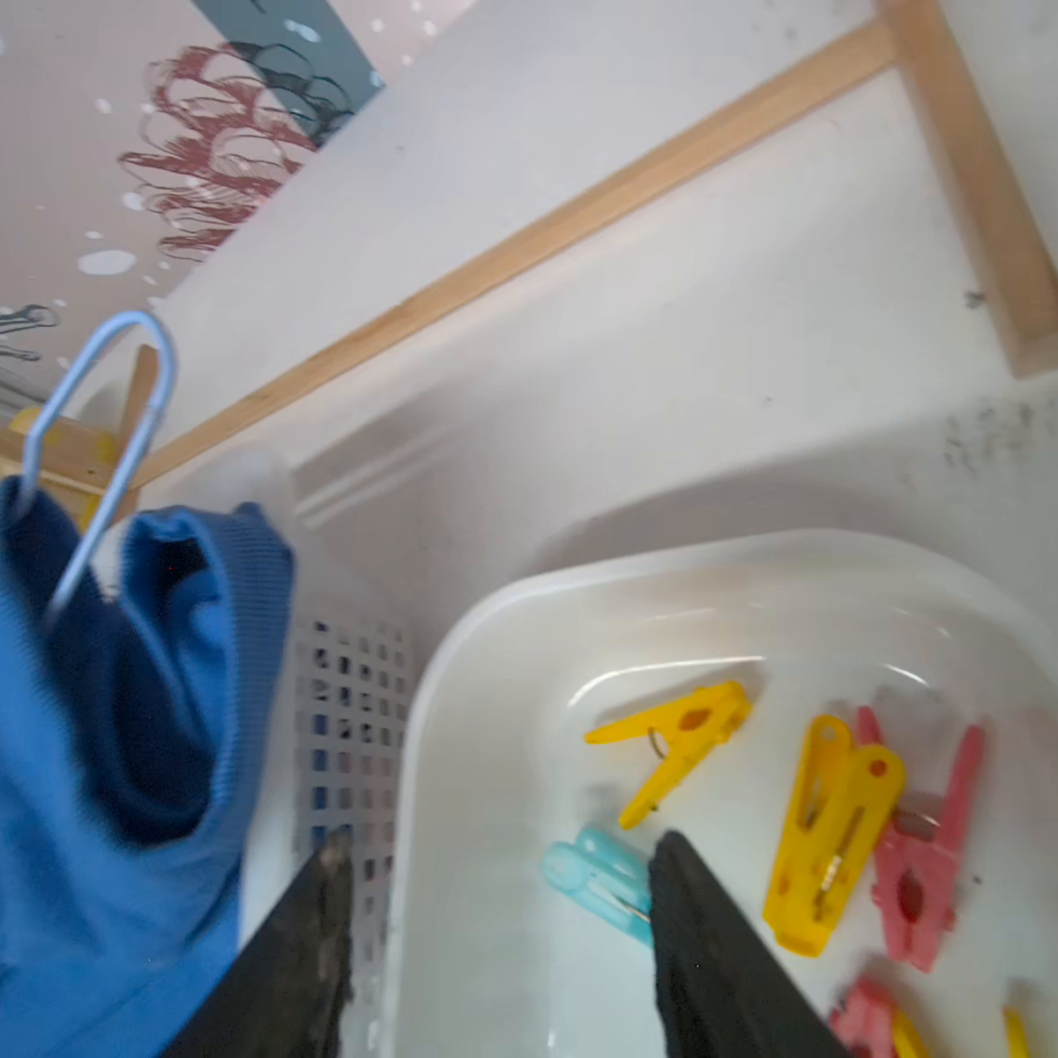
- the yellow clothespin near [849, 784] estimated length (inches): 2.1
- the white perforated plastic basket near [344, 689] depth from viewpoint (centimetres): 21.1
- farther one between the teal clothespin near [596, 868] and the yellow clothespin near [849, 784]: teal clothespin
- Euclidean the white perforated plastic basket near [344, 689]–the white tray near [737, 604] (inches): 5.3
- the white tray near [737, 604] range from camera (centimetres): 16.0
